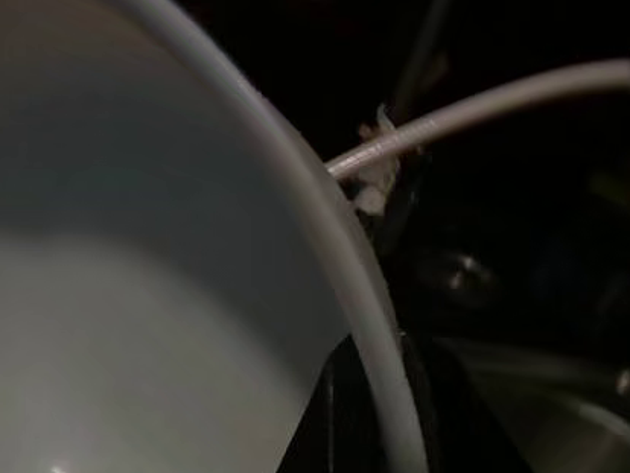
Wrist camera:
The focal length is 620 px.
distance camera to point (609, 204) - 50 cm
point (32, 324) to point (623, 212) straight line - 47 cm
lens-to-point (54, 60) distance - 11 cm
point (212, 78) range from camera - 7 cm
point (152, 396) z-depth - 14 cm
